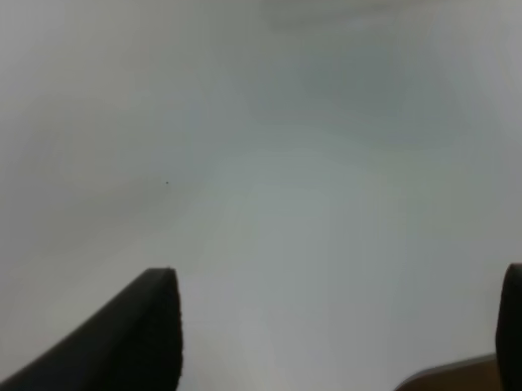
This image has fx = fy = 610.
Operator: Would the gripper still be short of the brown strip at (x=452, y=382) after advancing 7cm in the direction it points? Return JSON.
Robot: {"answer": true}
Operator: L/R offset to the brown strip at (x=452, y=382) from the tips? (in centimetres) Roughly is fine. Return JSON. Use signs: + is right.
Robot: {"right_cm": 7}
